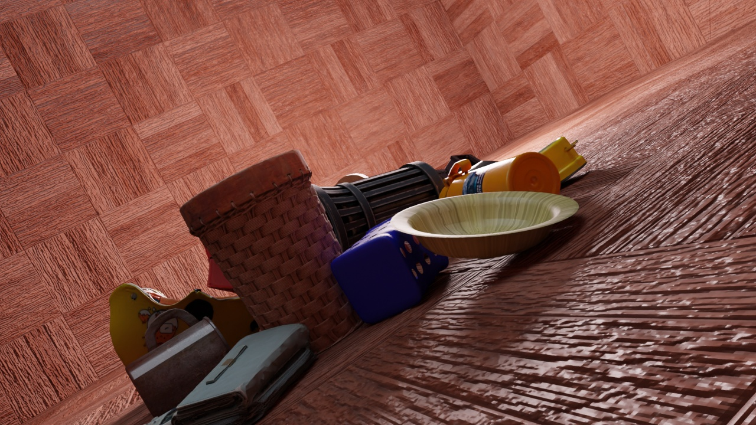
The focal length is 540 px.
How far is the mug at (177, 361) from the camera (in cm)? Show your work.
Endpoints: (138, 394), (226, 341)
Real size ≈ 12.1 cm
Apparent size = √((226 − 138)² + (394 − 341)²) = 103 px
Distance = focal length × real size ÷ apparent size = 540 × 12.1 ÷ 103 = 63.4 cm
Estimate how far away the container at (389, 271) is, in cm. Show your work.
Endpoints: (365, 322), (445, 256)
Real size ≈ 11.6 cm
Apparent size = √((445 − 365)² + (322 − 256)²) = 104 px
Distance = focal length × real size ÷ apparent size = 540 × 11.6 ÷ 104 = 60.2 cm
